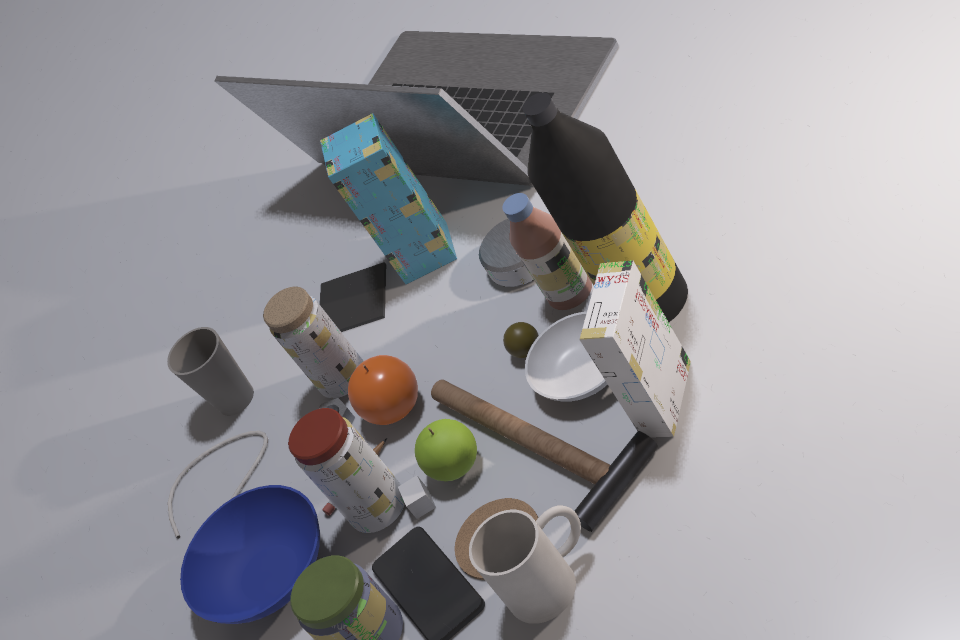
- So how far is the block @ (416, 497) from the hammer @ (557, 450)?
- Estimated: 0.16 m.
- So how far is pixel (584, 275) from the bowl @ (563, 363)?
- Estimated: 0.11 m.
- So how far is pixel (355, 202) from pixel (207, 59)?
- Estimated: 0.70 m.
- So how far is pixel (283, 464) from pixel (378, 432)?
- Estimated: 0.12 m.
